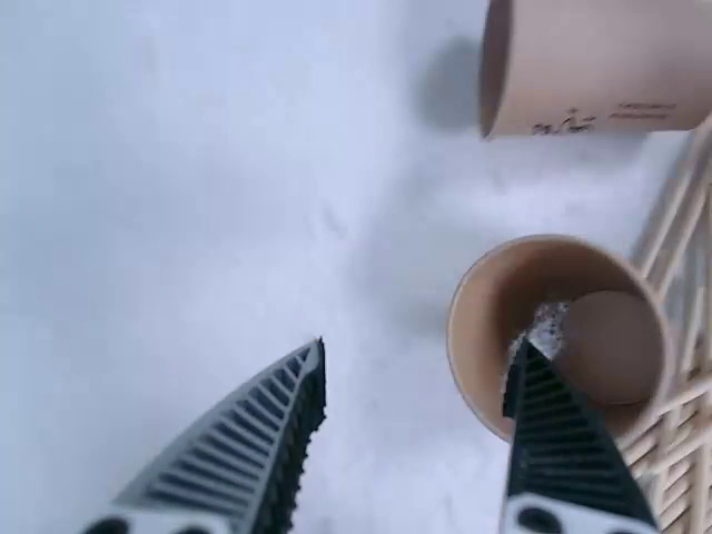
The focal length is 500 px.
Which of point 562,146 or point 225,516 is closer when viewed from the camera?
point 225,516

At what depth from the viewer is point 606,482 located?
82 millimetres

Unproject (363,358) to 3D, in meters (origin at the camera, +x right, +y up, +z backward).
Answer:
(0.003, -0.048, -0.268)

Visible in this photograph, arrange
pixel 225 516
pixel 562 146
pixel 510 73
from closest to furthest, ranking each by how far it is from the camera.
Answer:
pixel 225 516 < pixel 510 73 < pixel 562 146

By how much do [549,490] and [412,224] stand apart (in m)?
0.19

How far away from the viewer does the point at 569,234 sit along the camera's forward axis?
249 mm

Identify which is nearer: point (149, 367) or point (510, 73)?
point (510, 73)

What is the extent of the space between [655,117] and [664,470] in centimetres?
16.8

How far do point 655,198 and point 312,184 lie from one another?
6.72 inches

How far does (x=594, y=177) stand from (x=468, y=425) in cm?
13.9

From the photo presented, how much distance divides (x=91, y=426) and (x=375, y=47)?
0.27 meters

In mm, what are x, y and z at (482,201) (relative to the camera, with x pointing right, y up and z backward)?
(64, 34, -256)

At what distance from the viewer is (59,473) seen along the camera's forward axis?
30.1 cm

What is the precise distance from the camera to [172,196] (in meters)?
0.28

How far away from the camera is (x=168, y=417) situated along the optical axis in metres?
0.29

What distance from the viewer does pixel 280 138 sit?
0.897ft

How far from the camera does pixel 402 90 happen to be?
26.3cm

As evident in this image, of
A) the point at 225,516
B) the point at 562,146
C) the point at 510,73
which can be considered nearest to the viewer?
the point at 225,516

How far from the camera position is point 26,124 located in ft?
0.98

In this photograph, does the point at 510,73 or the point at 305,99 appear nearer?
the point at 510,73

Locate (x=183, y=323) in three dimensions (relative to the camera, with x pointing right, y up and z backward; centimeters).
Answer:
(-9.8, -3.1, -28.4)

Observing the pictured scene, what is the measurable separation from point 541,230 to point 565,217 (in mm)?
13

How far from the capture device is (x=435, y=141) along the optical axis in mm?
260
